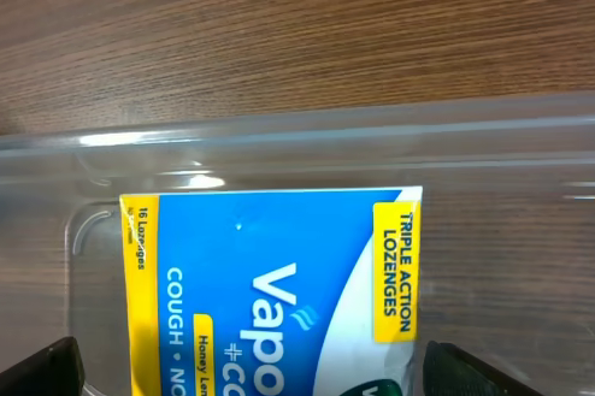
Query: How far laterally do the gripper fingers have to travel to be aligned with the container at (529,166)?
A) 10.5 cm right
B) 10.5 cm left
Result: A) 10.5 cm right
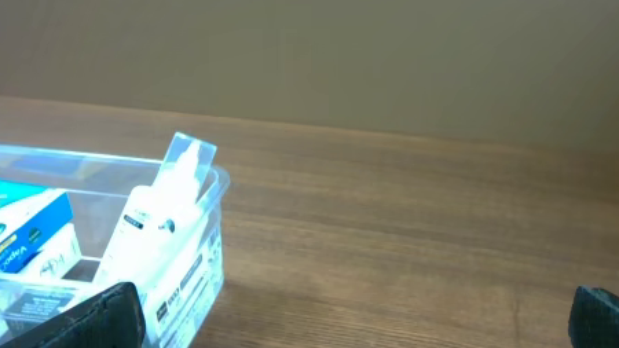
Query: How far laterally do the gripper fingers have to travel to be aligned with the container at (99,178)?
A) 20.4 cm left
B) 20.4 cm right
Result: A) 20.4 cm left
